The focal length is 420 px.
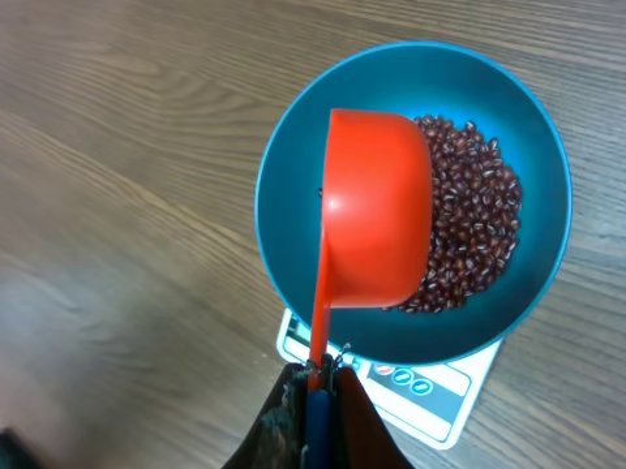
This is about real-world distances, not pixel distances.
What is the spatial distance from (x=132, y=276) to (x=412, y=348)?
0.331m

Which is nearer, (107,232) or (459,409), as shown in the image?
(459,409)

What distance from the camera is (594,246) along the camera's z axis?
259 mm

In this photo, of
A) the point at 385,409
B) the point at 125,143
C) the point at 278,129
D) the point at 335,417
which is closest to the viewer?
the point at 335,417

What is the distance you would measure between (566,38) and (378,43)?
13.2 centimetres

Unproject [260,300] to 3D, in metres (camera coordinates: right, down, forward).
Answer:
(-0.046, 0.058, 0.375)

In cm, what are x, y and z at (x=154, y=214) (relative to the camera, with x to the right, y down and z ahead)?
(-16.1, -2.1, 43.7)

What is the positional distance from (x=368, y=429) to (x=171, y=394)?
0.406 metres

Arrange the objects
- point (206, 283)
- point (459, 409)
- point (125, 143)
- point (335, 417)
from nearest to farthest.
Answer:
point (335, 417)
point (459, 409)
point (206, 283)
point (125, 143)

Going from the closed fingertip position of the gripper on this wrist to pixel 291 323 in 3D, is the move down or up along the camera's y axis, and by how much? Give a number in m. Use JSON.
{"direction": "down", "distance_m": 0.037}

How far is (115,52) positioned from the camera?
47.2 cm

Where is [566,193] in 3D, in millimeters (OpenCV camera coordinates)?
(110, -18, 178)

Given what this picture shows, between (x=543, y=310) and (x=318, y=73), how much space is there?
0.821 ft

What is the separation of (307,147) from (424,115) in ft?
0.253

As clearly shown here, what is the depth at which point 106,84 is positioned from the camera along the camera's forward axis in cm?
47.8

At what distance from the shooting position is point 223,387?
1.284ft

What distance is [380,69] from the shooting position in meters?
0.234

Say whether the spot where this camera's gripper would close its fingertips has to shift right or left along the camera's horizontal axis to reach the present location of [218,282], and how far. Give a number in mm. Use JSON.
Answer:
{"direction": "left", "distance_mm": 91}

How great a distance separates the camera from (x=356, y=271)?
9.7 cm

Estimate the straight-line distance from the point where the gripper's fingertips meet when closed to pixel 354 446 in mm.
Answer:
35

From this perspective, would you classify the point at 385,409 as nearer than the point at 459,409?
No

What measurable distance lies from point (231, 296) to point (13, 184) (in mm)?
372

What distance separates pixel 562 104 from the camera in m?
0.269

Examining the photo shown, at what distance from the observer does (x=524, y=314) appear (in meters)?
0.185

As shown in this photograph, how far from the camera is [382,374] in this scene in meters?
0.304

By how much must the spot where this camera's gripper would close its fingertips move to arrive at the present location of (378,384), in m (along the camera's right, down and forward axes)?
(0.044, 0.075, 0.211)
